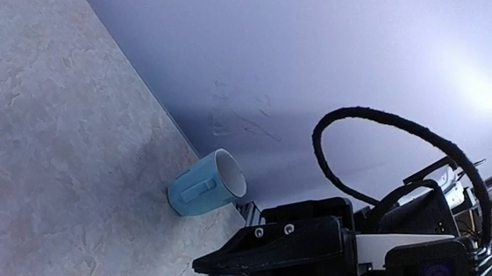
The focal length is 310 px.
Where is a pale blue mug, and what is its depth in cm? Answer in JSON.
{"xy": [214, 182], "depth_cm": 44.4}
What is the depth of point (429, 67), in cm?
53.6
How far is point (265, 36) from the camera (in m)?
0.607
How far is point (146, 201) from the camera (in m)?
0.458
